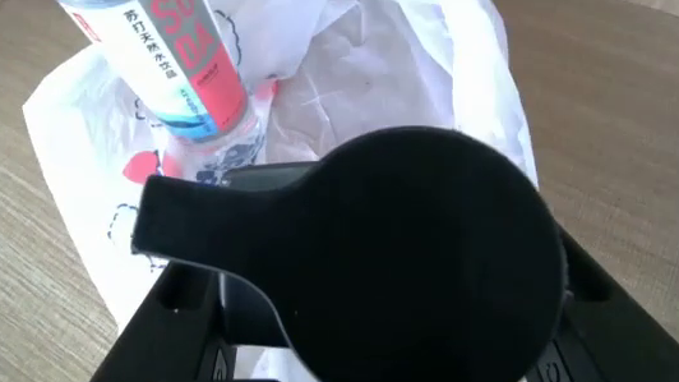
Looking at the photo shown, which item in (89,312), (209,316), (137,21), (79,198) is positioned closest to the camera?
(209,316)

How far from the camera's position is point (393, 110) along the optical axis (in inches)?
11.70

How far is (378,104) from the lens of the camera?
299mm

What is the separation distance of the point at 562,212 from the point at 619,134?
7.7 centimetres

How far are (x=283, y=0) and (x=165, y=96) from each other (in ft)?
0.413

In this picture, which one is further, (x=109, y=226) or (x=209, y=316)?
(x=109, y=226)

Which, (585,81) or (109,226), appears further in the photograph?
(585,81)

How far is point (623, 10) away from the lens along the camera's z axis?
0.340 m

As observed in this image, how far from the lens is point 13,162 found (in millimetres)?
328

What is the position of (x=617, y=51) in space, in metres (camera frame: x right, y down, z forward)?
(0.217, -0.109, 0.332)

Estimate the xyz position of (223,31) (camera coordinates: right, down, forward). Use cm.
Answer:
(-8.2, -11.4, 29.6)

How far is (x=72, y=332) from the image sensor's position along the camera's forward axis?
27.2cm

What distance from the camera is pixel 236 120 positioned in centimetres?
27.8

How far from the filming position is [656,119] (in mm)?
311

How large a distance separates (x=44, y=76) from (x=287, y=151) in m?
0.238

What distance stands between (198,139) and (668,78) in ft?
1.137

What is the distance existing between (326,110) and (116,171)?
148 millimetres

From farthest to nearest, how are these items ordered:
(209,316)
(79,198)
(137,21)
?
(79,198) → (137,21) → (209,316)

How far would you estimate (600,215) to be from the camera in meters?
0.290

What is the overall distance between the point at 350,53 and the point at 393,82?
43 millimetres

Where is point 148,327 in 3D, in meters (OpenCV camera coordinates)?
(-0.036, 0.026, 0.077)

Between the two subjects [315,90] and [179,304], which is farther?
[315,90]

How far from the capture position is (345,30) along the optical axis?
1.061 feet
